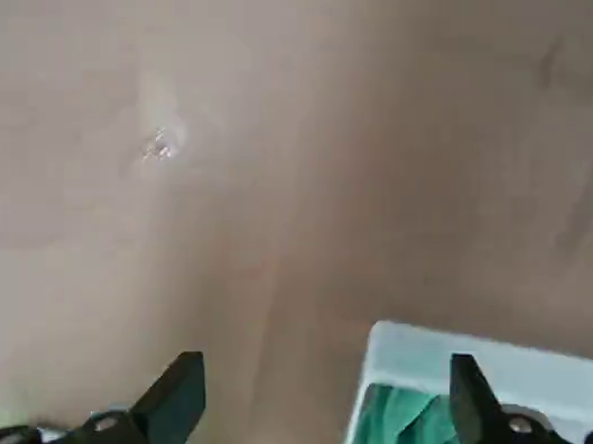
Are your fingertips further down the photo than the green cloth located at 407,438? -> No.
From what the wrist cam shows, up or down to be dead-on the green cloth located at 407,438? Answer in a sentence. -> Seen from the hand camera, aiming at the green cloth located at 407,438 calls for a shift down.
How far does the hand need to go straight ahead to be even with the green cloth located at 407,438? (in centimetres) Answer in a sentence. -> The forward offset of the green cloth located at 407,438 from the gripper's fingertips along the approach axis is 27.0 cm.
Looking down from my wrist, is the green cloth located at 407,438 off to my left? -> No
